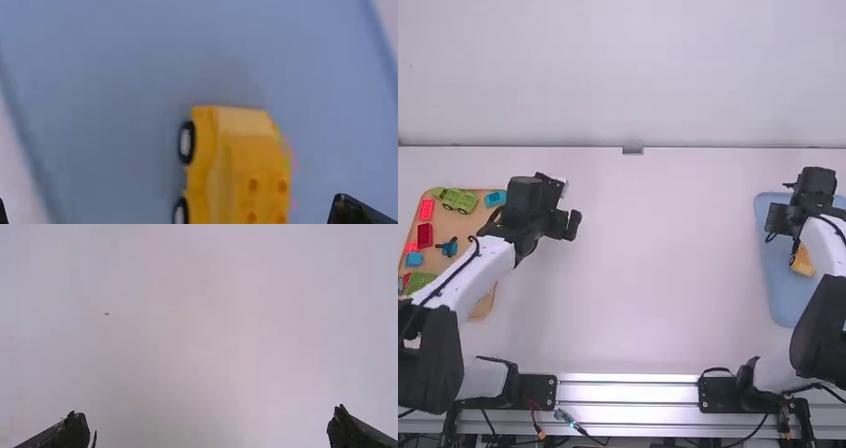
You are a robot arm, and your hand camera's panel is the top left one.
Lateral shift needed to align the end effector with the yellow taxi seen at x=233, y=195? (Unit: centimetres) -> 3.3cm to the right
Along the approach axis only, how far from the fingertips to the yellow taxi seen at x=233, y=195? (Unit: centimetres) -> roughly 6.0cm
